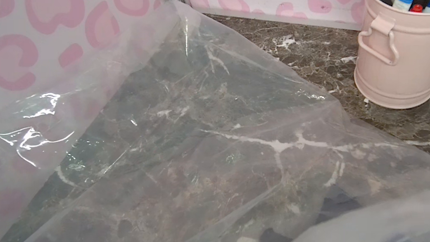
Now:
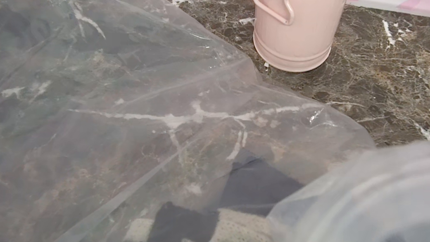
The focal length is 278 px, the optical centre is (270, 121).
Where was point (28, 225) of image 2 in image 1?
[168, 217]
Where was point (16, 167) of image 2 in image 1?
[163, 170]
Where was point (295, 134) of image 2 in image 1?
[393, 169]
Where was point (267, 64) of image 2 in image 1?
[366, 100]
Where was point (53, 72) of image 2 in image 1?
[191, 100]
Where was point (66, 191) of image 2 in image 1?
[195, 194]
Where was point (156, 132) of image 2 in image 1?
[264, 154]
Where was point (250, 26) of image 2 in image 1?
[352, 64]
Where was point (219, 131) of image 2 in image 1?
[319, 159]
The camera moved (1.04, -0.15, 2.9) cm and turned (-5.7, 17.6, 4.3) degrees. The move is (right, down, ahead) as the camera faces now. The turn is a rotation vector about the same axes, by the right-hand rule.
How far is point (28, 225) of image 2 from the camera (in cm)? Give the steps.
Same point in image 1: (168, 217)
Lens distortion: small, but non-square pixels can throw off triangulation
Depth ~ 21.7 cm
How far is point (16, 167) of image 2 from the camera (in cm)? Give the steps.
Same point in image 1: (163, 170)
Lens distortion: small
With the camera's turn undone = (163, 170) rotated by (5.7, -17.6, -4.3) degrees = (55, 161)
Parallax in x = 55 - 16 = 39 px
Pixels from centre = 55 - 270 = -215 px
Depth = (focal length * move right - pixels from centre * move ahead) / parallax = (278 * 1.04 - (-215) * 2.9) / 39 = (289.12 - (-623.5)) / 39 = 912.62 / 39 = 23.4 cm
